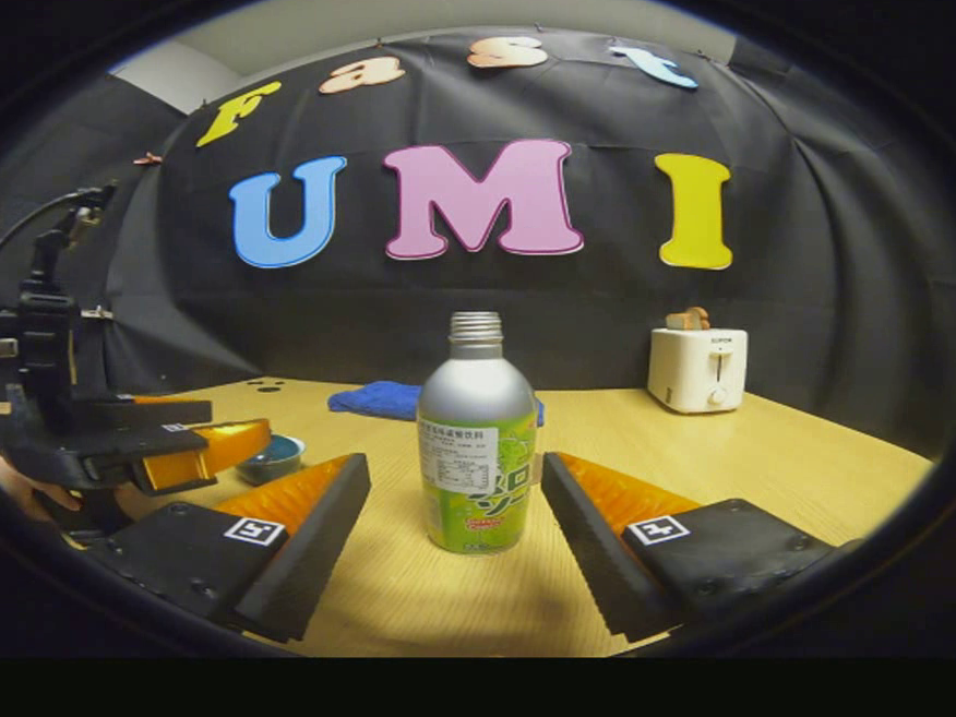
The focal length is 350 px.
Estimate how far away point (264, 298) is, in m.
0.71
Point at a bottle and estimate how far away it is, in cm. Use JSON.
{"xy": [476, 409], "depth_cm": 15.8}
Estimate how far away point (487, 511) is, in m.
0.17
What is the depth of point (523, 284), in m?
0.64
